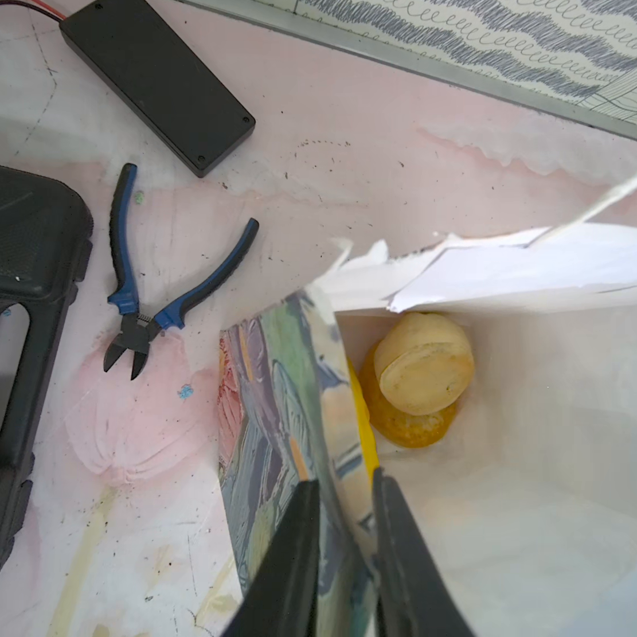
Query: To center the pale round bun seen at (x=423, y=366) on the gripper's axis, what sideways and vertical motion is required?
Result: Right: 0.055 meters and down: 0.087 meters
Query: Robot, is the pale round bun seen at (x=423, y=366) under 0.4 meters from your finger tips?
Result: Yes
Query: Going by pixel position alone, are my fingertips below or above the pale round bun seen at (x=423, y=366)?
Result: Below
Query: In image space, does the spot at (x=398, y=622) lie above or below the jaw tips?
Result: Below
